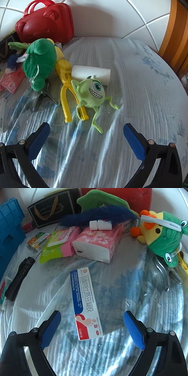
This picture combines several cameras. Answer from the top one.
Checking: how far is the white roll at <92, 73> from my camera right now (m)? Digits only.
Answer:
0.22
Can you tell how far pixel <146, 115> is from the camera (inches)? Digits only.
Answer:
8
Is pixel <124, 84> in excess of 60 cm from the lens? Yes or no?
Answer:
no
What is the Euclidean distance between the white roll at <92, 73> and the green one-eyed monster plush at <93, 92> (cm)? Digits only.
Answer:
7
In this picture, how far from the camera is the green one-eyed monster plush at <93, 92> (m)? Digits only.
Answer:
0.18
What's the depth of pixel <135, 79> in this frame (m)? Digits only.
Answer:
0.27
